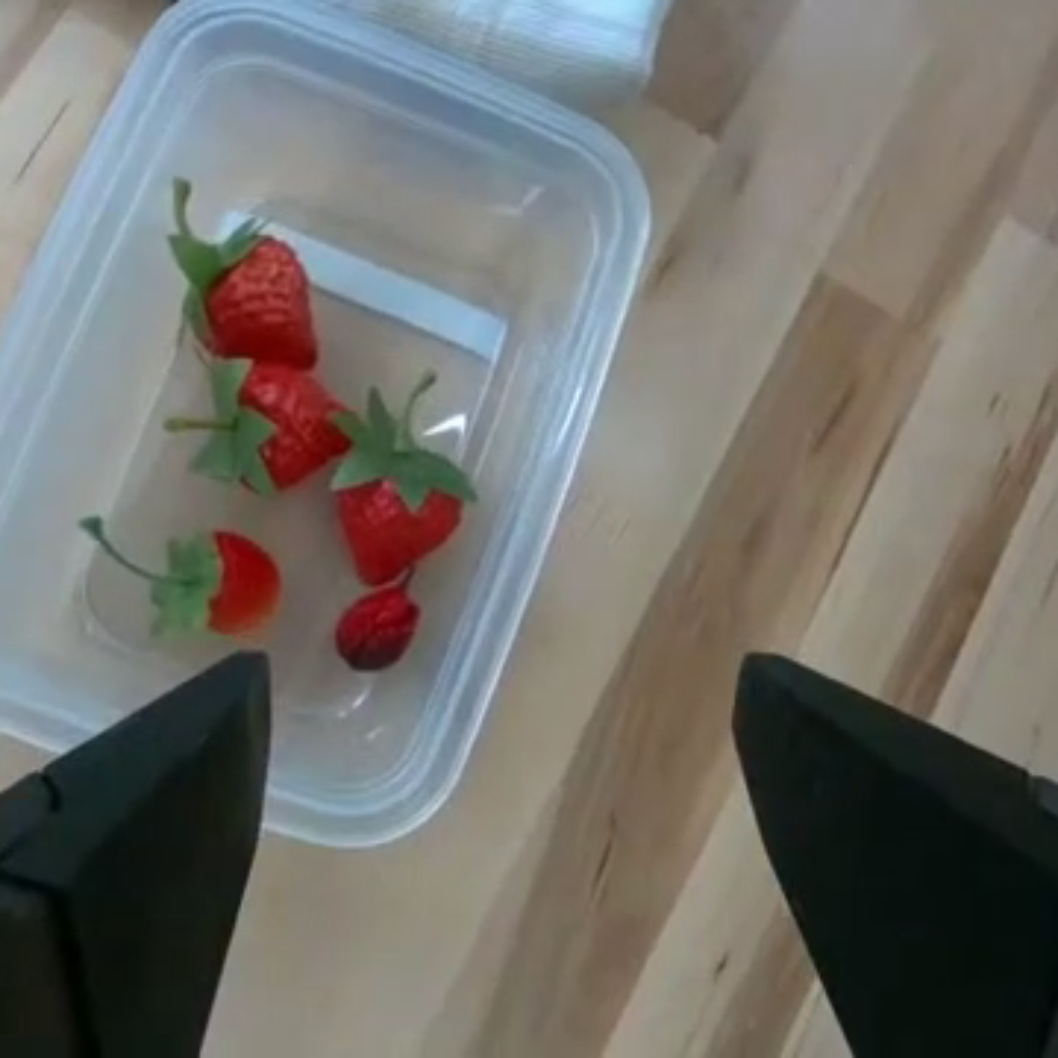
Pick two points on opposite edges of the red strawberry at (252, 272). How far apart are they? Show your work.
True span: about 2.7 cm
Edges: (190, 286), (299, 262)
Span in the image = sqrt((299 - 190)^2 + (286 - 262)^2) = 112 px
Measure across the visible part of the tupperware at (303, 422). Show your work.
True span: about 12.4 cm
Edges: (13, 312), (554, 517)
Span in the image = sqrt((554 - 13)^2 + (517 - 312)^2) = 579 px
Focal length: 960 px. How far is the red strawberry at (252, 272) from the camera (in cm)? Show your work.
Distance = focal length * true span / span in the image = 960 * 2.7 / 112 = 23.1 cm
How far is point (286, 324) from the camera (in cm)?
23.4
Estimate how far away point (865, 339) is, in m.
0.283
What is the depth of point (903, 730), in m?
0.085
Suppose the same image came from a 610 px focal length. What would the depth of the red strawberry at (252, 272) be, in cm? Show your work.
Distance = focal length * true span / span in the image = 610 * 2.7 / 112 = 14.7 cm
